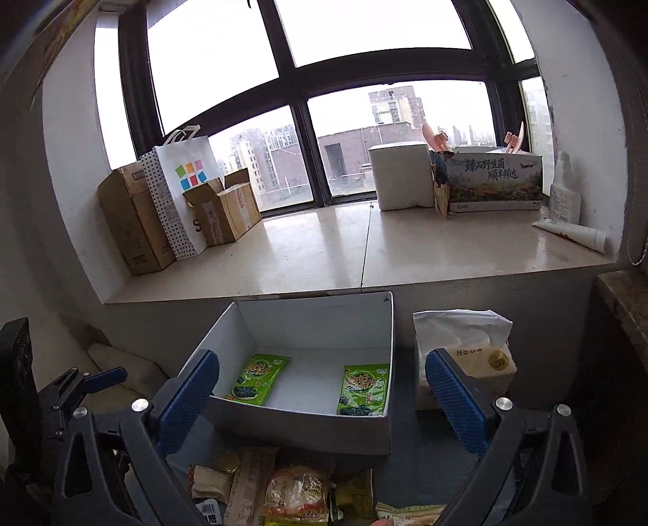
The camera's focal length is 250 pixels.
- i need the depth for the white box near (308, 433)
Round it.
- Around 25 centimeters.
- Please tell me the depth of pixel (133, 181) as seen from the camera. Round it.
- Around 60 centimeters.
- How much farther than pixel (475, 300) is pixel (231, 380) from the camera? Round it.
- Around 8 centimeters.
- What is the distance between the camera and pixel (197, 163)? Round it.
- Around 77 centimeters.
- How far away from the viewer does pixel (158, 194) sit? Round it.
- Around 66 centimeters.
